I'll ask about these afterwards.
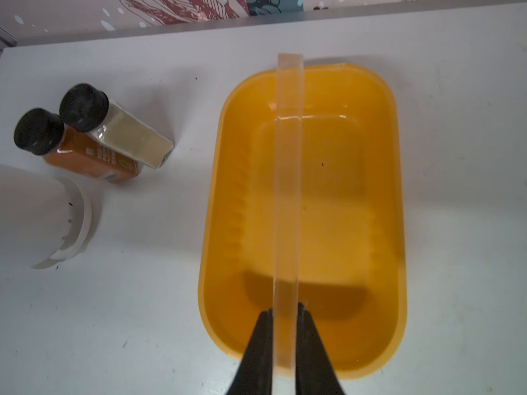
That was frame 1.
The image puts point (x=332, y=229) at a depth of 23.3 cm.
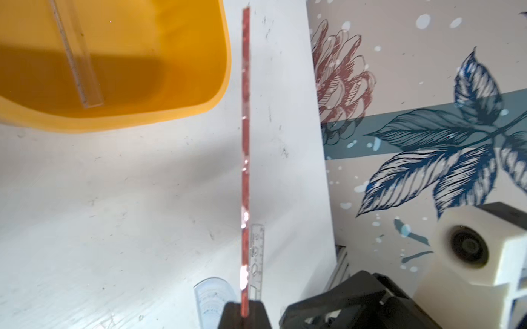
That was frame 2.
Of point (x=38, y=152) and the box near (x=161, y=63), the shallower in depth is point (x=38, y=152).
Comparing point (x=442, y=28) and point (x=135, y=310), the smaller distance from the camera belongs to point (x=135, y=310).
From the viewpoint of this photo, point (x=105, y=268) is 16.5 cm away.
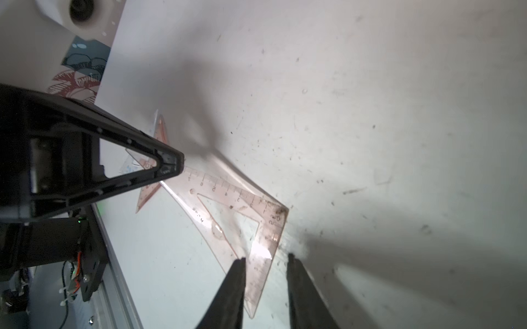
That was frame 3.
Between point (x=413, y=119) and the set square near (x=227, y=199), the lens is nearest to point (x=413, y=119).
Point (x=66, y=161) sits 10.3 cm from the camera.
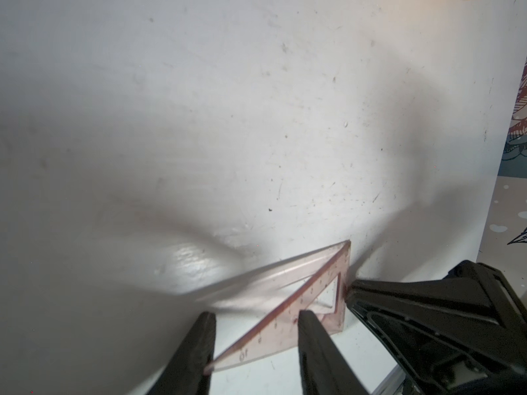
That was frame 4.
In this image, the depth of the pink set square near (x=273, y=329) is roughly 12.5 cm.
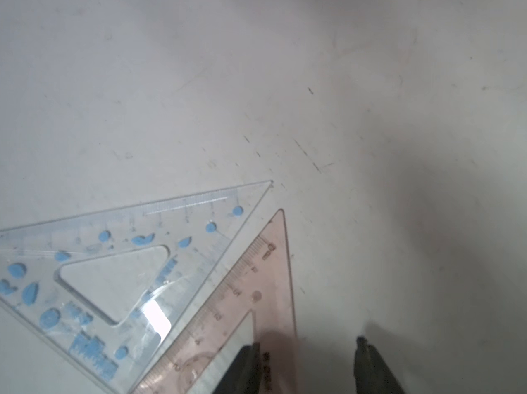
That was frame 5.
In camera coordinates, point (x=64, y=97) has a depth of 12.3 cm.
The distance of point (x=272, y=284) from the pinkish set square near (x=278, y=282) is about 0.2 cm.
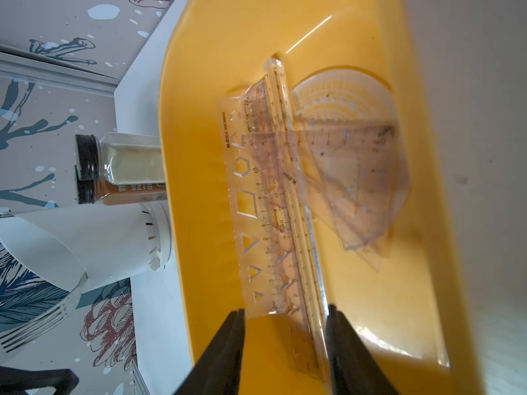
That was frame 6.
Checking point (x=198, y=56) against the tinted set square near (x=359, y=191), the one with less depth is the tinted set square near (x=359, y=191).
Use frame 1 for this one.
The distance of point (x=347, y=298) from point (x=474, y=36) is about 31.4 cm.
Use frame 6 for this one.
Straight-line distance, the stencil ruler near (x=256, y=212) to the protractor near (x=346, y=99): 9.6 cm.
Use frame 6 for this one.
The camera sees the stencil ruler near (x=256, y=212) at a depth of 17.3 cm.
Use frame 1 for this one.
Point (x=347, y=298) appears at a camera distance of 21.6 cm.
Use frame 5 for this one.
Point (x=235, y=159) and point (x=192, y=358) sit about 6.9 cm from each other.
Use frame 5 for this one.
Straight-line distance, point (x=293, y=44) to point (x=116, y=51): 7.3 cm.
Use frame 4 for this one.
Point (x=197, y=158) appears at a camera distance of 7.9 cm.
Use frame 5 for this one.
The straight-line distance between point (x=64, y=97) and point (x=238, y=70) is 6.8 cm.
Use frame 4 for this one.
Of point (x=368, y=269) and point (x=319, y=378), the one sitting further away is point (x=368, y=269).
